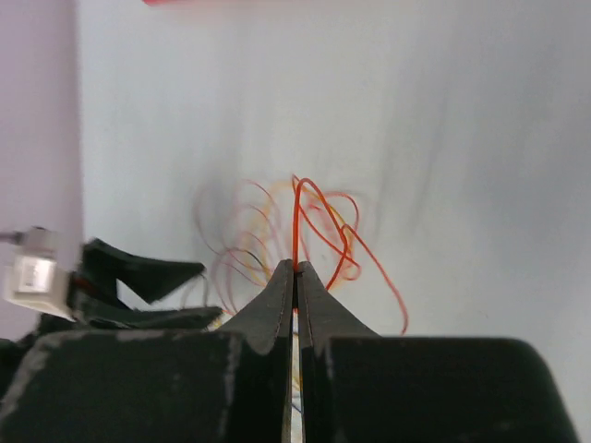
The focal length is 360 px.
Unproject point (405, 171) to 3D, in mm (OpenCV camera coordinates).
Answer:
(86, -43, 292)

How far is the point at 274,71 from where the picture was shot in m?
0.371

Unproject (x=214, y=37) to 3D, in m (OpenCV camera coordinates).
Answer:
(-0.101, -0.222, 0.426)

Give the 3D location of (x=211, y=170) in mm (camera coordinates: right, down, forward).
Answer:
(-112, -68, 455)

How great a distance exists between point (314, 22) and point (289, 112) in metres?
0.084

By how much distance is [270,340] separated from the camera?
0.069m

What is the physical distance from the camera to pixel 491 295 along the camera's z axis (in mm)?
261

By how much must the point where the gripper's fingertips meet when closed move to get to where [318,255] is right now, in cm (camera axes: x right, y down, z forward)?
(2.0, 1.4, 21.1)

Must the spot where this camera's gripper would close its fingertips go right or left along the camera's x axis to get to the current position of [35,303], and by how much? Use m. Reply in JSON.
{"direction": "left", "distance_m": 0.217}

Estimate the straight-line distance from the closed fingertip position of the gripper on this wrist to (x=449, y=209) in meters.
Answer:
0.172

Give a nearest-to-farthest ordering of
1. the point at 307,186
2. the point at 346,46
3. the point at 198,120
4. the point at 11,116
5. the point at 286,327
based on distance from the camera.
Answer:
1. the point at 286,327
2. the point at 346,46
3. the point at 307,186
4. the point at 198,120
5. the point at 11,116

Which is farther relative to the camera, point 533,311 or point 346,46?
point 346,46

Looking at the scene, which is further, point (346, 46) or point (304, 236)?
point (304, 236)

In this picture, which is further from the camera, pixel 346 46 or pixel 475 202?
pixel 346 46

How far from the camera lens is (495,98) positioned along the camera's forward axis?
246mm

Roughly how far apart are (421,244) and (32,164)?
720mm

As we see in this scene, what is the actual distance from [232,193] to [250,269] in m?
0.094

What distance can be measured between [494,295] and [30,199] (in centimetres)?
78.5

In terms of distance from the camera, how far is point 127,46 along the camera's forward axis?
558mm

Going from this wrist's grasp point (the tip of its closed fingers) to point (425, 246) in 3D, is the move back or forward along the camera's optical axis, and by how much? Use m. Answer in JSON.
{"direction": "forward", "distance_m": 0.139}

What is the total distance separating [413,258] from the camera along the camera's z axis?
296 mm

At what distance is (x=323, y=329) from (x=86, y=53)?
30.72 inches

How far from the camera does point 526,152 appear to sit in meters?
0.237

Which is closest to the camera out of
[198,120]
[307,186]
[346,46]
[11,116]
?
[346,46]

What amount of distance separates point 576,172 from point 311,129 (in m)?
0.213

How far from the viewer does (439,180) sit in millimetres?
276

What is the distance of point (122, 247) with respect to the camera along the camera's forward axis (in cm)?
63.9
